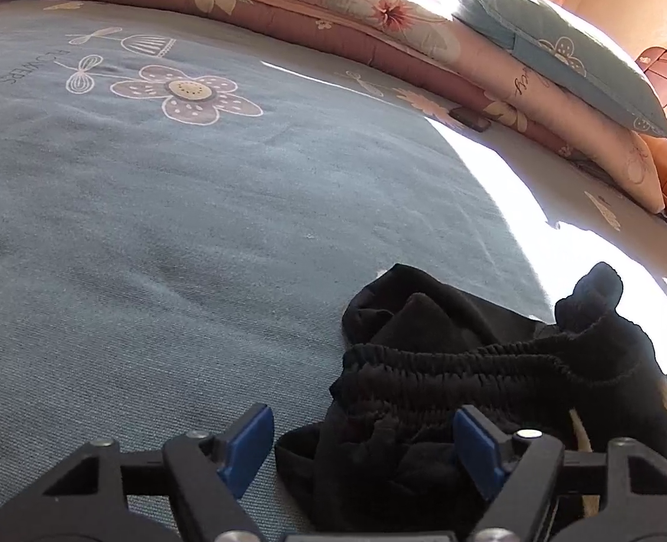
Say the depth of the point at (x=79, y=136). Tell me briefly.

The point at (x=79, y=136) sits 312 mm from the camera.

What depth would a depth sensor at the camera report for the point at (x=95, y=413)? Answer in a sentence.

The distance from the camera to the point at (x=95, y=413) is 164 mm.

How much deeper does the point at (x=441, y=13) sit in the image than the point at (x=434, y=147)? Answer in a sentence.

How much farther the point at (x=441, y=13) is than the point at (x=434, y=147) from the camera: 238 mm.

